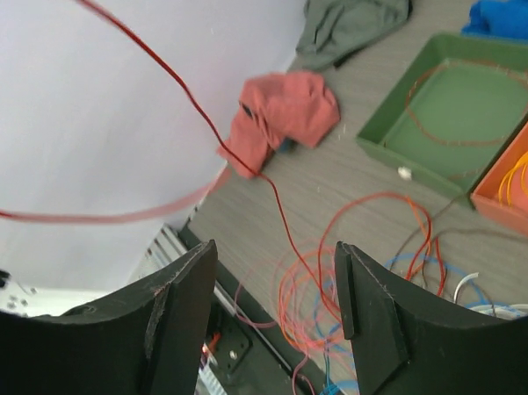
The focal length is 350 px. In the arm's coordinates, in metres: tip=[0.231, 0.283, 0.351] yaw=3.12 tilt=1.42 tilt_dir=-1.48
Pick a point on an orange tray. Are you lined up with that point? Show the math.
Orange tray: pixel (525, 217)
Spot straight below the gripper: (456, 343)
Offset right in the image: about 0.101 m
Offset up in the image: about 0.100 m
Image right, in the arm's axes = (cos(yaw), sin(yaw)) = (cos(3.12), sin(3.12)) = (-1.000, 0.022)
Image up, in the arm's axes = (-sin(yaw), cos(yaw)) = (-0.022, -1.000)
Move = offset right * image right + offset up * image up = 0.101 * (-1.000, 0.022) + 0.100 * (-0.022, -1.000) = (-0.103, -0.098) m
Goal = tip + move = (0.231, 0.283) + (-0.103, -0.098) = (0.128, 0.185) m
Length of the move = sqrt((-0.103)^2 + (-0.098)^2) = 0.142 m
Lined up (within 0.02 m)? 0.142 >= 0.02, so no
